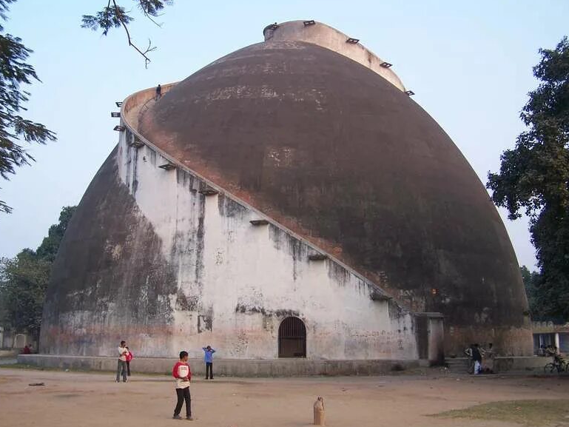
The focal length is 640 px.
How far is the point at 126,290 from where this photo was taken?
2111cm

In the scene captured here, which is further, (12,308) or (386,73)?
(12,308)

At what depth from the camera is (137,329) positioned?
807 inches

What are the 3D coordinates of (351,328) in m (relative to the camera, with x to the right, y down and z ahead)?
(1.94, 3.34, 18.57)

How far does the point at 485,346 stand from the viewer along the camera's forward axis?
69.3ft

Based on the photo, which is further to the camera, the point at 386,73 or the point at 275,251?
the point at 386,73

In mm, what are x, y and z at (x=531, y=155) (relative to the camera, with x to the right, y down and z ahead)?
(5825, -1360, 15022)

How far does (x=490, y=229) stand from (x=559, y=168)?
9417 mm

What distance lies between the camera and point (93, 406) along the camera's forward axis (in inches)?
428

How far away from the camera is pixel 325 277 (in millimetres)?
18730

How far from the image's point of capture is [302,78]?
25259mm

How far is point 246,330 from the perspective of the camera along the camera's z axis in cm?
1912

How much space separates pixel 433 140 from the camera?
80.8 feet

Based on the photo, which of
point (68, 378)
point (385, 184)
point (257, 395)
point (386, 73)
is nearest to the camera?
point (257, 395)

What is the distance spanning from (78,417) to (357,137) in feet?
51.2

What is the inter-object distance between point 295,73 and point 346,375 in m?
12.7

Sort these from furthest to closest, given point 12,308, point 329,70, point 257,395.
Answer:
1. point 12,308
2. point 329,70
3. point 257,395

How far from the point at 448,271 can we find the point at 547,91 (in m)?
7.07

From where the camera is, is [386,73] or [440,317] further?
[386,73]

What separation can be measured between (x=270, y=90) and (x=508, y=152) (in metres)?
10.8

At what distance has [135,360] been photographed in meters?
19.4

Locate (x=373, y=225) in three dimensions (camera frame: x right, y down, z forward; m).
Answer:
(2.92, 0.39, 20.97)

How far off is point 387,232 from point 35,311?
2579 cm
